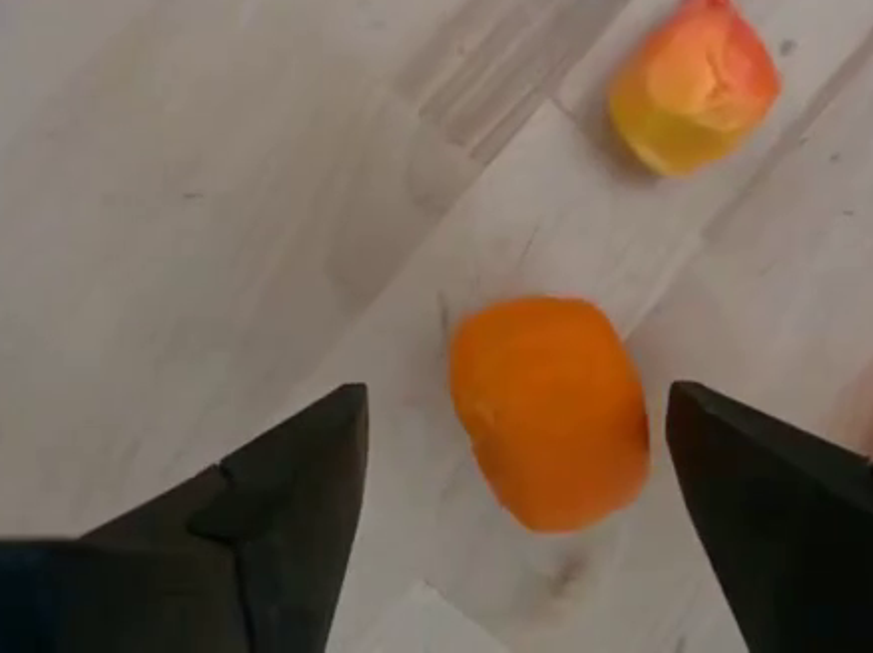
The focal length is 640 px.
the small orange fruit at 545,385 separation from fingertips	0.007 meters
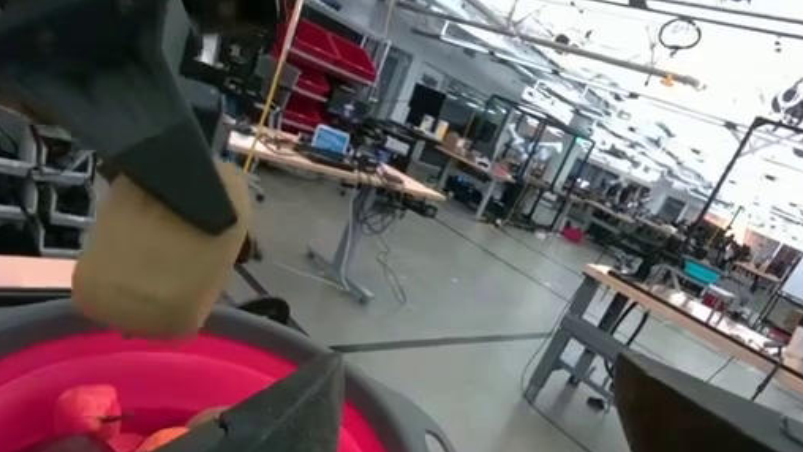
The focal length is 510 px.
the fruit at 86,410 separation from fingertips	0.215 meters
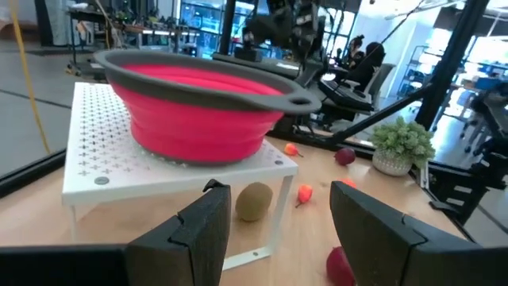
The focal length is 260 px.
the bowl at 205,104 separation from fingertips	0.100 meters
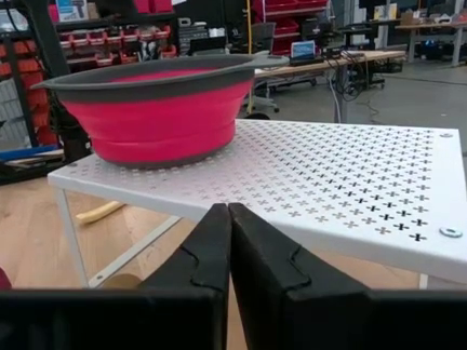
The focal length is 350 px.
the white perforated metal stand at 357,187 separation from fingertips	0.163 meters
